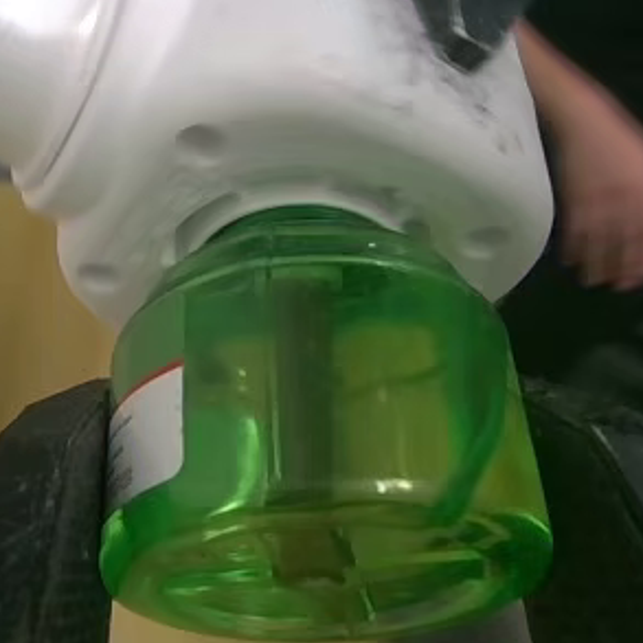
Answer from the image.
### Which direction, as seen by the camera, would carry the green liquid bottle seen at (x=328, y=479) toward the white ribbed cap seen at (x=40, y=12) rather than away from it: right or left?
left

### Starting above the white ribbed cap seen at (x=40, y=12), does the gripper need to move left in the image to reach the green liquid bottle seen at (x=328, y=479)?
no

### Looking from the bottom of the picture upward, is the white ribbed cap seen at (x=40, y=12) seen later than the green liquid bottle seen at (x=328, y=479)?
yes

